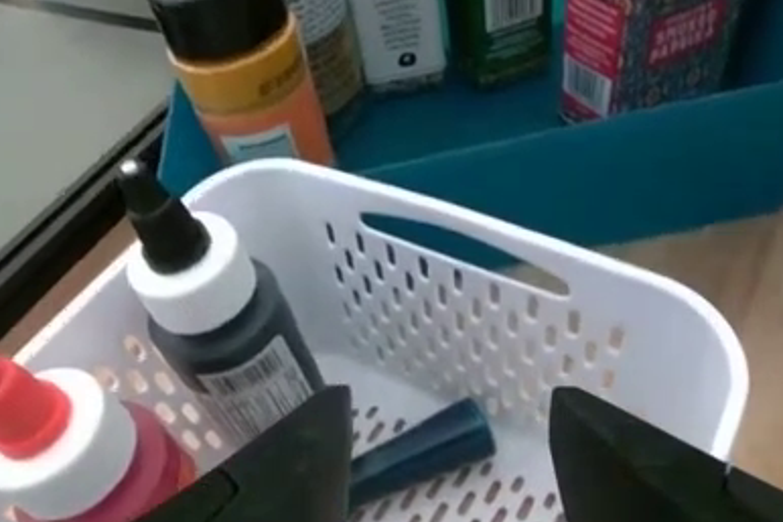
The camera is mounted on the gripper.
Suppose the red-capped bottle near (76, 453) gets nudged to the right in the picture; would it end up more centred?
yes

If the two were slid sideways, each keeping its distance from the camera, until they overlapped in the picture, which of the red-capped bottle near (76, 453) or the orange bottle near (230, 27) would be partly hidden?
the orange bottle

Holding the orange bottle near (230, 27) still, which way must the gripper be shifted, left or right as the camera sees it, to end up at the orange bottle near (230, 27)?
left

Suppose a laser rangefinder on the camera measures both. Which reflection returns later, the orange bottle near (230, 27) or the red-capped bottle near (76, 453)?
the orange bottle

